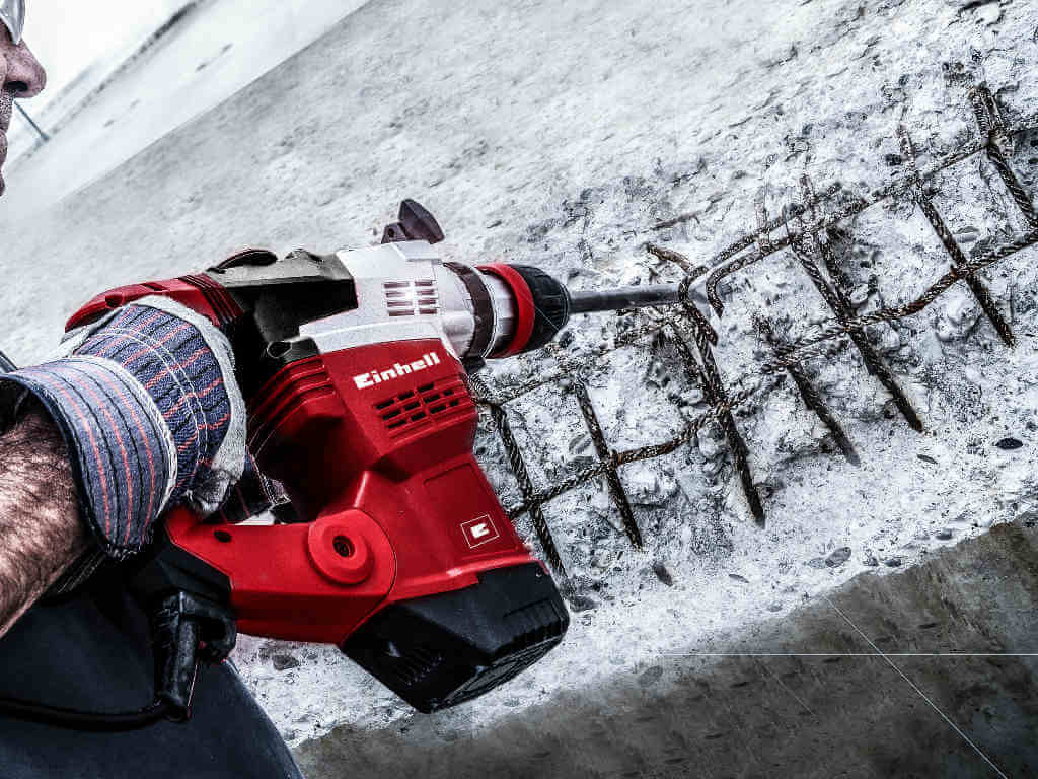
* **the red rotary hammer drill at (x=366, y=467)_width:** 27 cm
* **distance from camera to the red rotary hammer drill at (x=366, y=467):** 71 cm
